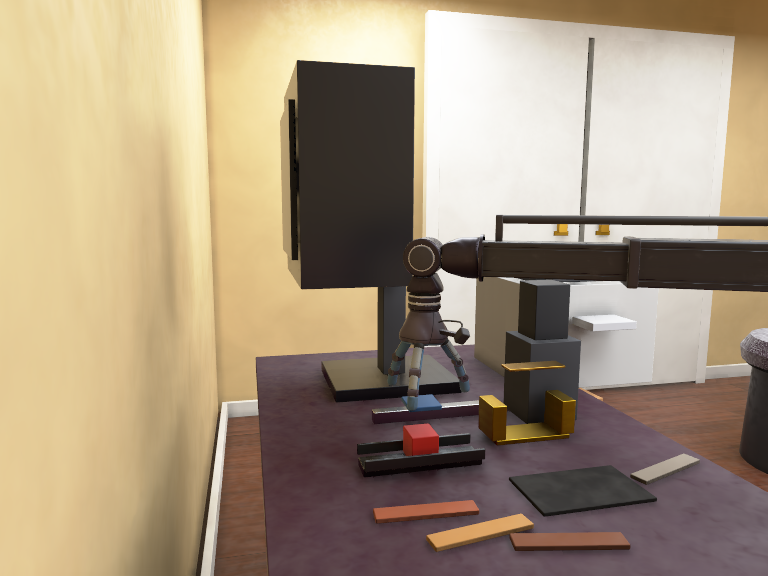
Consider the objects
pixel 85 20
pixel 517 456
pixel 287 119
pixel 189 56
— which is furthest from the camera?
pixel 189 56

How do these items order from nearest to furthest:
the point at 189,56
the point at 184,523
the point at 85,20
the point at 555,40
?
1. the point at 85,20
2. the point at 184,523
3. the point at 189,56
4. the point at 555,40

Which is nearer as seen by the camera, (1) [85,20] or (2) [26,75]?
(2) [26,75]

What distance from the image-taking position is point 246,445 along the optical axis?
297.5cm

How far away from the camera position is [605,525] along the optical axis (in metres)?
0.837

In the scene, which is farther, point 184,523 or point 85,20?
point 184,523

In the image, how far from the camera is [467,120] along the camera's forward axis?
3.374m

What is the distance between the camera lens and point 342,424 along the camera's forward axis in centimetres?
122.0

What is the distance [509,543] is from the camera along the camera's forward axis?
792mm

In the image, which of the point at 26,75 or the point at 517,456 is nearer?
the point at 26,75

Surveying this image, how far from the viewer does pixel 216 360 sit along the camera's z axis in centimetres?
341.6

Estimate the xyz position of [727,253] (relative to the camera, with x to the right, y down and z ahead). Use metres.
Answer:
(0.524, -0.053, 0.866)

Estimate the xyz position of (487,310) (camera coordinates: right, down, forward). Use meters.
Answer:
(0.301, 0.065, 1.652)

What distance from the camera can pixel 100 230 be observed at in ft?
2.708

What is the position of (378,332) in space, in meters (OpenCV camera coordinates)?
(-0.015, 0.119, 1.517)

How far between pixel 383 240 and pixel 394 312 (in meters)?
0.241

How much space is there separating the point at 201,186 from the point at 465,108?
5.278ft

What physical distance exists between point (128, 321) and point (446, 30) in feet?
9.398

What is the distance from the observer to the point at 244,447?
2.950m

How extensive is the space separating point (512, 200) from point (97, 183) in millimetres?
2979

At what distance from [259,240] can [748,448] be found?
281.1 cm

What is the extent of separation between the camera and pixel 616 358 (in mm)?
1484

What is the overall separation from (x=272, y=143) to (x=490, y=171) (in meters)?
1.314
